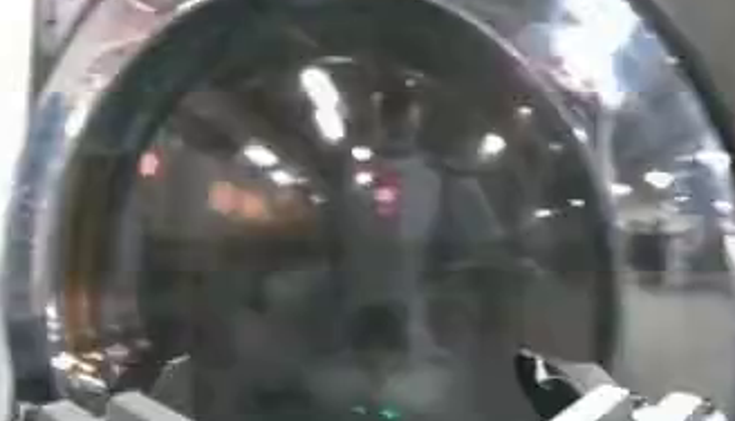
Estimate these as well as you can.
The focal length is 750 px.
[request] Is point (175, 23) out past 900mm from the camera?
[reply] No
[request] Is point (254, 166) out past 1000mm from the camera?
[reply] No
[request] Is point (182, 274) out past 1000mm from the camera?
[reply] No
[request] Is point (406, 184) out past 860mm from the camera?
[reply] No
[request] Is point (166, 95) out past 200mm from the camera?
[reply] Yes
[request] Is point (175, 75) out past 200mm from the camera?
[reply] Yes
